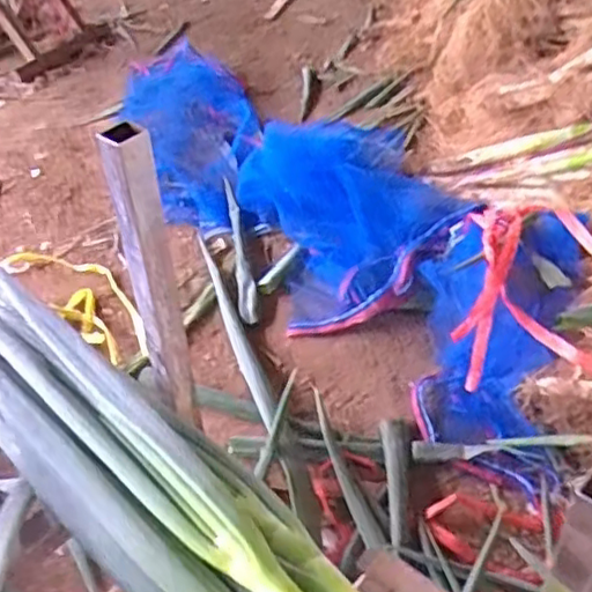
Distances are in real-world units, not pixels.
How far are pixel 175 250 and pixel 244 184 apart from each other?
157 millimetres

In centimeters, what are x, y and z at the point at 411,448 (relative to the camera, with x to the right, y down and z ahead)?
(13.4, 17.7, 85.9)

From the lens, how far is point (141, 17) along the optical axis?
181.6 centimetres

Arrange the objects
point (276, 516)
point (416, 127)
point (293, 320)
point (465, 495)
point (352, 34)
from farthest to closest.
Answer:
point (352, 34) > point (416, 127) > point (293, 320) > point (465, 495) > point (276, 516)

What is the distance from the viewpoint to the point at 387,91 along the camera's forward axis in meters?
1.49

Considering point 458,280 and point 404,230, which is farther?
point 404,230

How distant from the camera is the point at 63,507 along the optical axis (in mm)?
584

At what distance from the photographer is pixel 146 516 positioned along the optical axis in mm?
554

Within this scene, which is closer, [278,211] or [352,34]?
[278,211]

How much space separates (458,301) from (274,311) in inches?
9.99

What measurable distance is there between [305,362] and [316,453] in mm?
157

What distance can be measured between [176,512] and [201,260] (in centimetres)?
61.7

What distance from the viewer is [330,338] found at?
1002 mm

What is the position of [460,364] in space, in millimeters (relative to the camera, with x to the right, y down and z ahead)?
(201, 84, 897)

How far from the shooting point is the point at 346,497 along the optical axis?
0.83m

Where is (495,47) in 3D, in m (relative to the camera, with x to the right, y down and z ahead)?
(0.364, -0.452, 1.334)

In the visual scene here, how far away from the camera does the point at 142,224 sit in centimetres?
51.9

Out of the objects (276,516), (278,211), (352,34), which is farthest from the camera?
(352,34)

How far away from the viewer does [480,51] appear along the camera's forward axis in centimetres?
134.1

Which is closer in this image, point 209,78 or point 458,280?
point 458,280

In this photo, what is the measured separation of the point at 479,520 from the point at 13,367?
19.71 inches

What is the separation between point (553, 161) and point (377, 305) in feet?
1.17

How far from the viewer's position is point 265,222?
115.2cm
